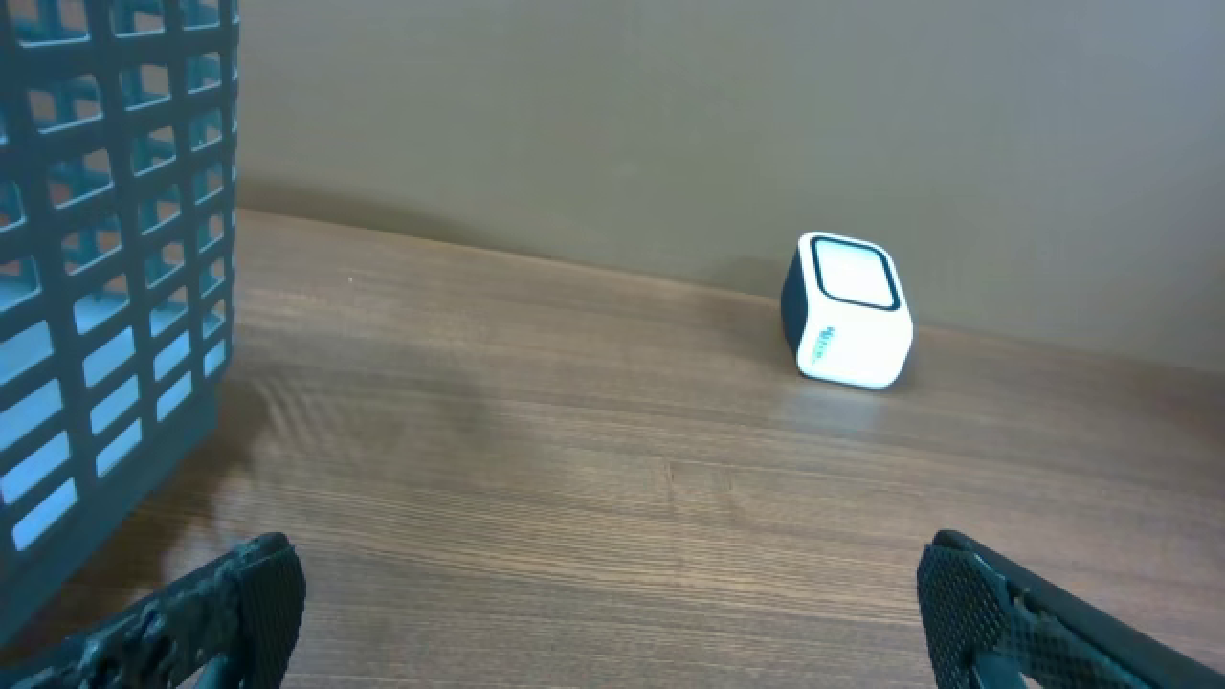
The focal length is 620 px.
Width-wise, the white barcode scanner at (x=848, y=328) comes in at 114 millimeters.
